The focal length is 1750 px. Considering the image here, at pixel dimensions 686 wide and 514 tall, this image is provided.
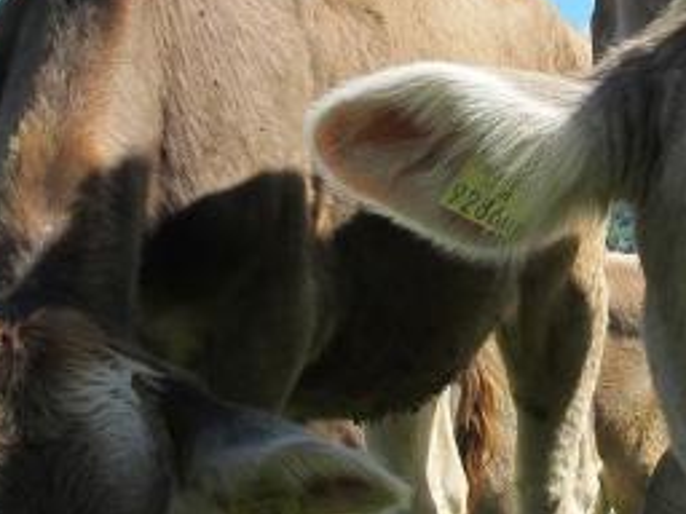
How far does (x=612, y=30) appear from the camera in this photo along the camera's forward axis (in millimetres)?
6913

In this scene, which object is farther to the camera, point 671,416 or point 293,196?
point 293,196

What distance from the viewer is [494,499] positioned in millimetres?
14154

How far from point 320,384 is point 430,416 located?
78.6 inches

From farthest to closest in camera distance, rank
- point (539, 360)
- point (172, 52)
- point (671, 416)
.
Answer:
1. point (539, 360)
2. point (172, 52)
3. point (671, 416)

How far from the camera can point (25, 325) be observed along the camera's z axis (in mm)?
5169

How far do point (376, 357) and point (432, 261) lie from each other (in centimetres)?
52

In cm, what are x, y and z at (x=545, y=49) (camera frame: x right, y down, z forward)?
(106, -110, 917)

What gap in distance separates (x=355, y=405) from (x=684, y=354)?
3463mm

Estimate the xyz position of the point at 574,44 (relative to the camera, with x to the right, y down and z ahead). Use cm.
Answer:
(128, -119, 970)

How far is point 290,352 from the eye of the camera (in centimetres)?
652

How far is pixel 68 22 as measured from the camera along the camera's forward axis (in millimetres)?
6296

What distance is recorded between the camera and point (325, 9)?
7165 mm

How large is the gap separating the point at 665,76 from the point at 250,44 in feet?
7.58

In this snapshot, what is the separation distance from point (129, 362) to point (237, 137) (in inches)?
54.7

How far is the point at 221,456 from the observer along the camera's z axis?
5070 mm

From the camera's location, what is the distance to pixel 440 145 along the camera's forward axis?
4.87 m

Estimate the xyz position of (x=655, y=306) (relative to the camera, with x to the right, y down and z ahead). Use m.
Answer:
(0.84, 0.13, 4.69)

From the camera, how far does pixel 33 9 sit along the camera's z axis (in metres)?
6.61

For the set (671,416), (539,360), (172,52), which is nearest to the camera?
(671,416)

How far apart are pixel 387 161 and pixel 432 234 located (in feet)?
0.84

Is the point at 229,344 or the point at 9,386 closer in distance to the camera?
the point at 9,386

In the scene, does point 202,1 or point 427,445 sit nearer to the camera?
point 202,1
